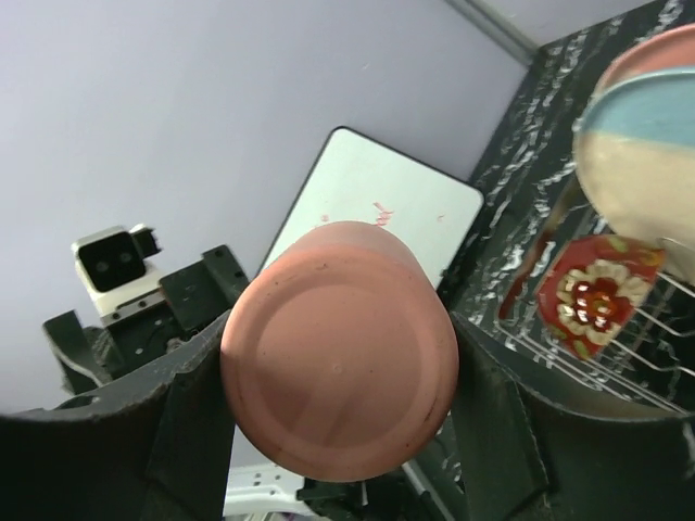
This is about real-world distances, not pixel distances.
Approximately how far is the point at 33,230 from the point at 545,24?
0.94 metres

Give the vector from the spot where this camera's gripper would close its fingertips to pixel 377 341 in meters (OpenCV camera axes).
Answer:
(0.008, -0.001, -0.045)

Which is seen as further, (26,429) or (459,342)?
(459,342)

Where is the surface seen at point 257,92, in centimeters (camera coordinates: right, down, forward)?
(-15.9, -29.3, 71.9)

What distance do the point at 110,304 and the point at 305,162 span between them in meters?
0.51

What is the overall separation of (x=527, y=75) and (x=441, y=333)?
33.44 inches

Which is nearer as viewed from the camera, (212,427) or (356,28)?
(212,427)

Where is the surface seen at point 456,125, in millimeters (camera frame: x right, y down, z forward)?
(202, -269, 816)

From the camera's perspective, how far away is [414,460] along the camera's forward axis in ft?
1.99

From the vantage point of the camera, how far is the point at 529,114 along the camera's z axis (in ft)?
2.42

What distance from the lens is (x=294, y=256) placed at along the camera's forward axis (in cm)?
10.5

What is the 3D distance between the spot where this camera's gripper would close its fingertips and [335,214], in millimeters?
608

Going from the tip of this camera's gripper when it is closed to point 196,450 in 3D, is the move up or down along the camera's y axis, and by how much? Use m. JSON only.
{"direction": "down", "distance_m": 0.024}

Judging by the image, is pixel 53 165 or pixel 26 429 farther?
pixel 53 165

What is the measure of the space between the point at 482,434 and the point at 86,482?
0.09 m

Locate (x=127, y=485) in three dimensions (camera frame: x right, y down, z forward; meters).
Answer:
(-0.037, 0.037, 0.070)

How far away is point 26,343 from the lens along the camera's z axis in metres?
0.72

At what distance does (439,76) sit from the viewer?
78.8 cm

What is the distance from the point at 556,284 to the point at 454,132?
0.54m

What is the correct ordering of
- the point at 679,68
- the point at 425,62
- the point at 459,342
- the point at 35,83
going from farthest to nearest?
the point at 425,62 > the point at 35,83 > the point at 679,68 > the point at 459,342

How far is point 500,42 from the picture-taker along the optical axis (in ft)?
2.63

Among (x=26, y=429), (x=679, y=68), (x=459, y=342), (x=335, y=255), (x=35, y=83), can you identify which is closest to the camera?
(x=26, y=429)

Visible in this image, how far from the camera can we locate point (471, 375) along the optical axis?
0.12 meters

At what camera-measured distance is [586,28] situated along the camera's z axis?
69.8 centimetres

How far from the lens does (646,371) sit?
384mm

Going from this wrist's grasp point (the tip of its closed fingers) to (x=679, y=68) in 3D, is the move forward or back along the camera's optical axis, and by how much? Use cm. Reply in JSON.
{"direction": "forward", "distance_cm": 9.2}
